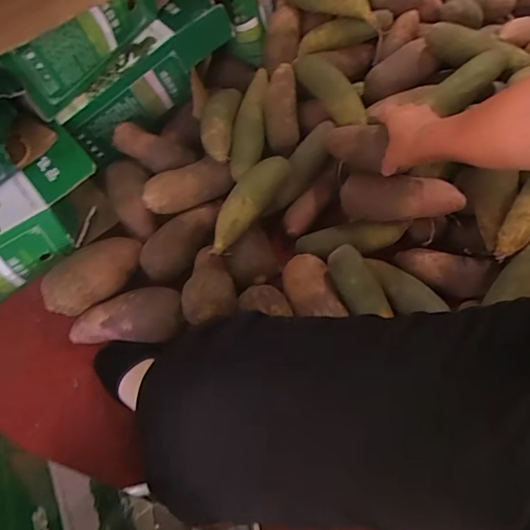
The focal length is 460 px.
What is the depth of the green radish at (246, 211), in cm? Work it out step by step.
Edge pixels: (284, 157), (211, 251)
Real span ≈ 18.8 cm
Span in the image = √((284 - 211)² + (251 - 157)²) = 119 px
Distance = focal length × real span / span in the image = 460 × 18.8 / 119 = 72.7 cm
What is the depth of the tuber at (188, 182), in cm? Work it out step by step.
Edge pixels: (143, 202), (230, 171)
Real span ≈ 15.4 cm
Span in the image = √((230 - 143)² + (202 - 171)²) = 92 px
Distance = focal length × real span / span in the image = 460 × 15.4 / 92 = 77.0 cm
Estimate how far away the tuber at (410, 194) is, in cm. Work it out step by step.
Edge pixels: (339, 194), (465, 203)
Real span ≈ 19.5 cm
Span in the image = √((465 - 339)² + (203 - 194)²) = 126 px
Distance = focal length × real span / span in the image = 460 × 19.5 / 126 = 71.2 cm
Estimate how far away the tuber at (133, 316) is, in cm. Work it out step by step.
Edge pixels: (73, 323), (183, 321)
Real span ≈ 16.1 cm
Span in the image = √((183 - 73)² + (323 - 321)²) = 110 px
Distance = focal length × real span / span in the image = 460 × 16.1 / 110 = 67.3 cm
